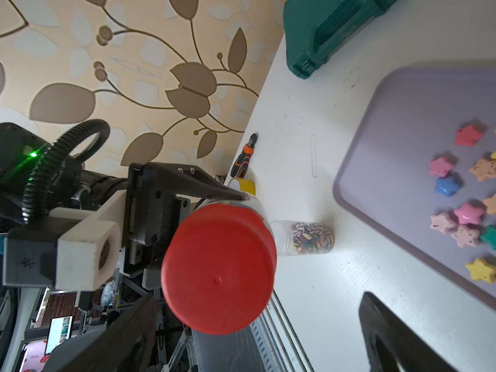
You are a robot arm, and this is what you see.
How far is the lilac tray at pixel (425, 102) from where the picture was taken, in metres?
0.289 m.
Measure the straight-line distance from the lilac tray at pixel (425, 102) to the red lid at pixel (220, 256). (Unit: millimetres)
337 mm.
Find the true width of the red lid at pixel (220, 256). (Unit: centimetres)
6.1 cm.
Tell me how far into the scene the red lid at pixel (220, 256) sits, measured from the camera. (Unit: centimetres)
11.6 cm.
